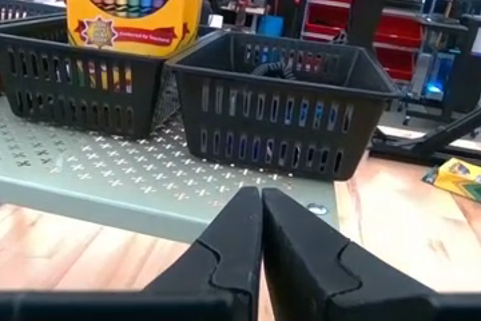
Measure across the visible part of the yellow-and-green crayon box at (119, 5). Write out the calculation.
True size ≈ 8.6 cm
Opposite edges: (67, 0), (199, 14)
Size in the image = √((199 - 67)² + (14 - 0)²) = 133 px
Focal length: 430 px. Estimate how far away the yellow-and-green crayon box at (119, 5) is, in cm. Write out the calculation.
Depth = focal length × true size / size in the image = 430 × 8.6 / 133 = 27.8 cm
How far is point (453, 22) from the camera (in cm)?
350.9
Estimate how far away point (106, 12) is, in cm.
26.6
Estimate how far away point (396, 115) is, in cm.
359.2
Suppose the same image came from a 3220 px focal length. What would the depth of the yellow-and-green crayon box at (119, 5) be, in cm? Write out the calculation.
Depth = focal length × true size / size in the image = 3220 × 8.6 / 133 = 208.2 cm
